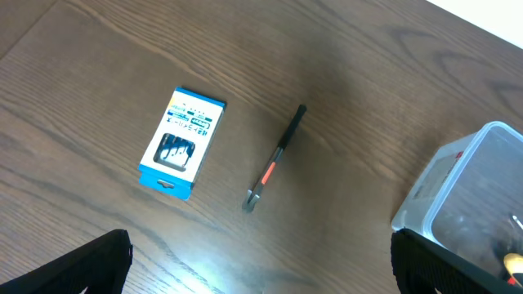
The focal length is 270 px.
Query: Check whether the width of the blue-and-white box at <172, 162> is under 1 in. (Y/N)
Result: N
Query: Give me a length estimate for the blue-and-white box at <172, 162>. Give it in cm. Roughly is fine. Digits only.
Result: 15
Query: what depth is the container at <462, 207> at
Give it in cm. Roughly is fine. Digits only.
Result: 41
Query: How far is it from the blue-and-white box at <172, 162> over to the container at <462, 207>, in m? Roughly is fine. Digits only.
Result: 0.44
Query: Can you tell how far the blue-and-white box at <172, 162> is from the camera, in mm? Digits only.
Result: 372
